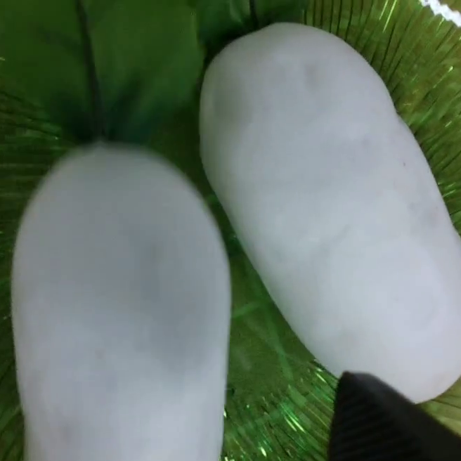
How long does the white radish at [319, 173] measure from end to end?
4.7 in.

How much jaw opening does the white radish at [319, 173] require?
Roughly 2.1 in.

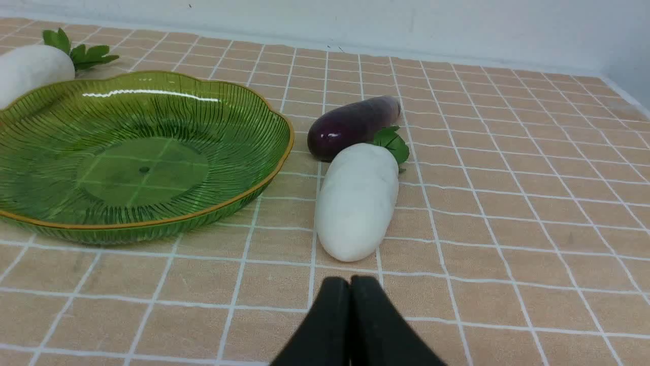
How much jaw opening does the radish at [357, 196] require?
Roughly 2.2 in.

